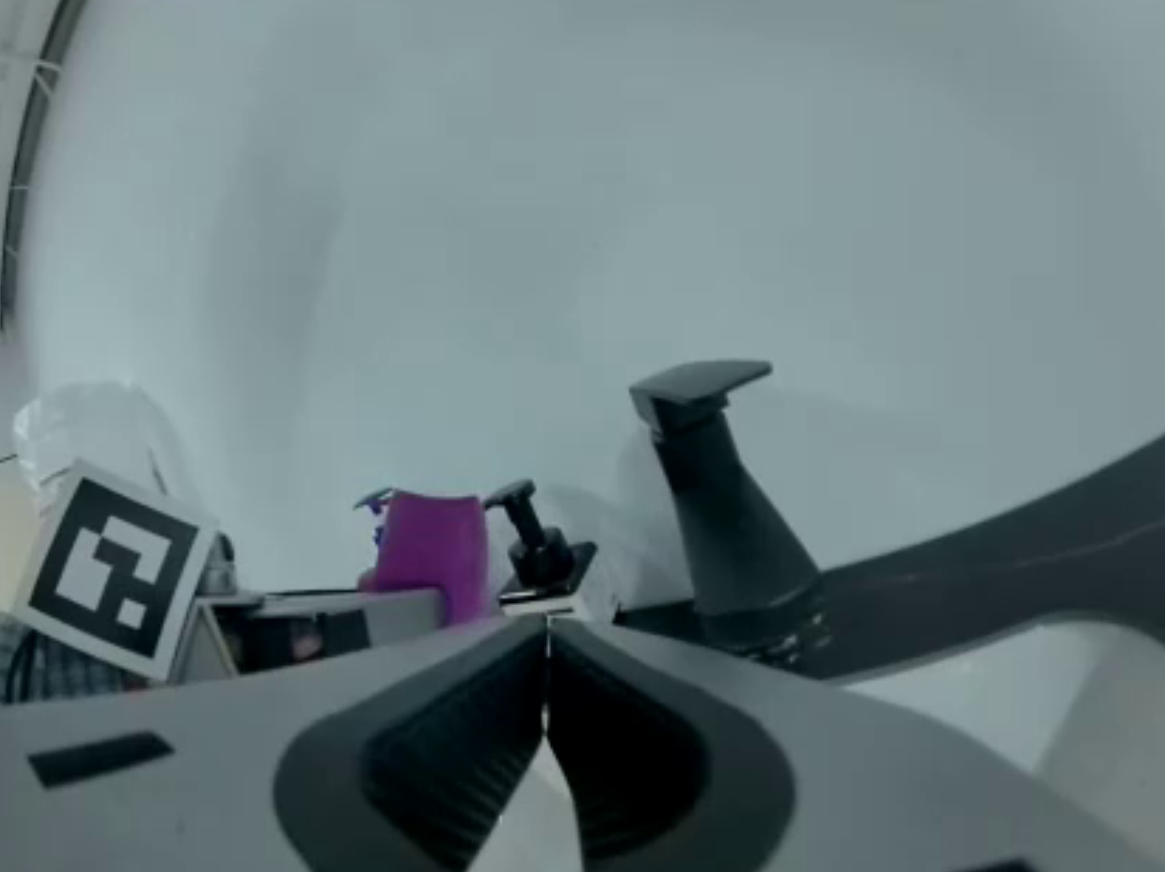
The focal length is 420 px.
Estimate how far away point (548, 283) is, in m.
0.307
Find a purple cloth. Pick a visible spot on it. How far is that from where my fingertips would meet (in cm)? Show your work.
Where the fingertips would meet: pixel (514, 608), depth ≈ 10.7 cm
Purple cloth: pixel (432, 546), depth ≈ 22.6 cm
Forward = object depth - fingertip depth = 22.6 - 10.7 = 11.9 cm
Right of the fingertips ≈ -5.3 cm
Down from the fingertips ≈ 2.3 cm
Distance = sqrt(forward^2 + right^2 + down^2) = sqrt(11.9^2 + (-5.3)^2 + 2.3^2) = 13.2 cm
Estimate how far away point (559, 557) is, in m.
0.322
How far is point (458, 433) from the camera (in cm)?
37.0
